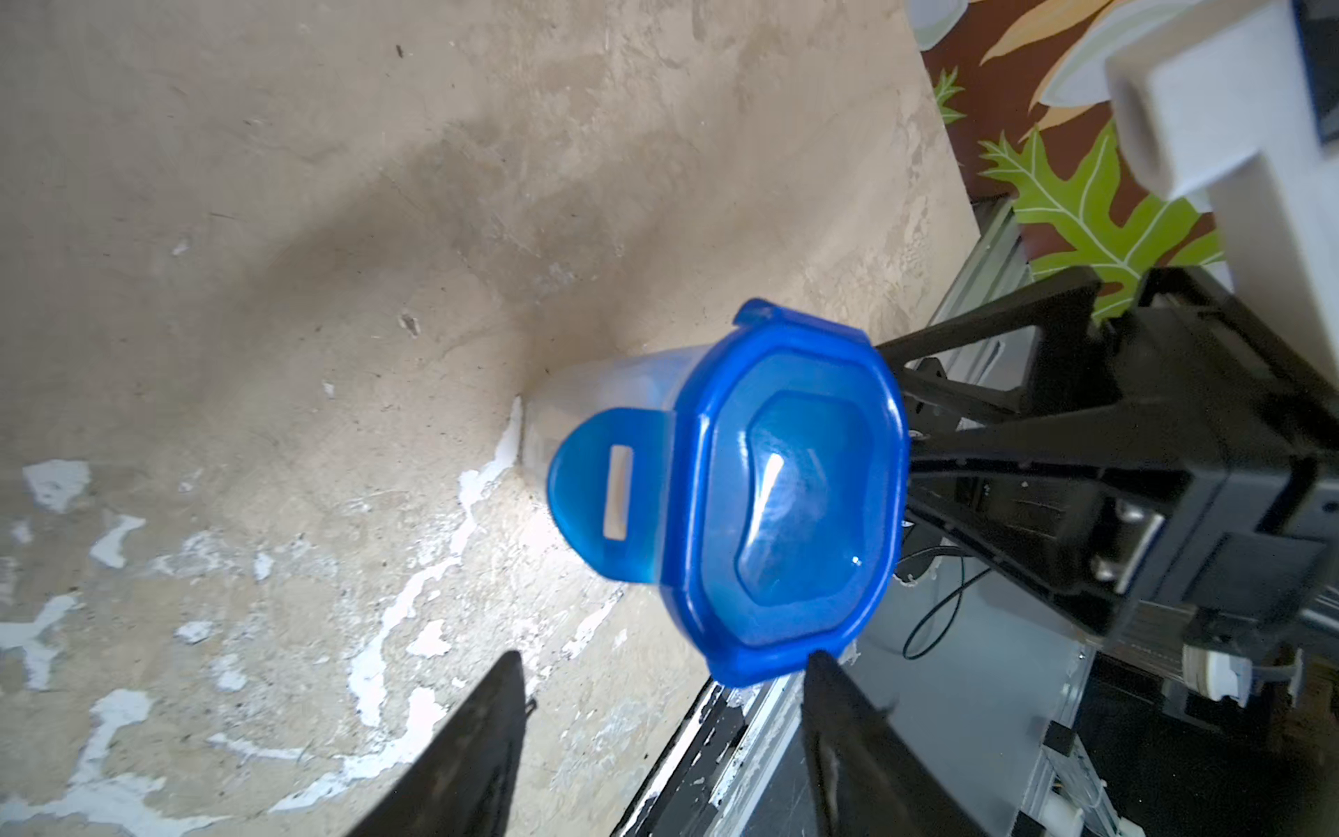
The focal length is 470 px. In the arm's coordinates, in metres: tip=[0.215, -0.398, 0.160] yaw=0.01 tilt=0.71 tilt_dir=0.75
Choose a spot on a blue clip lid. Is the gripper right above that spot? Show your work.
Blue clip lid: pixel (791, 499)
Where the gripper would land: (497, 527)
Error right in the image ≈ 0.037 m
Error up in the image ≈ 0.031 m
Image right, in the arm's axes = (cos(yaw), sin(yaw)) = (cos(0.01), sin(0.01)) = (1.000, 0.010)
Image up, in the arm's axes = (-sin(yaw), cos(yaw)) = (-0.010, 1.000)
Move = error right × image right + error up × image up = 0.037 × (1.000, 0.010) + 0.031 × (-0.010, 1.000) = (0.037, 0.031) m
Goal = tip + move = (0.215, -0.398) + (0.037, 0.031) = (0.252, -0.367) m
Length of the move = √(0.037² + 0.031²) = 0.048 m
Lined up (within 0.02 m)? 0.048 ≥ 0.02, so no
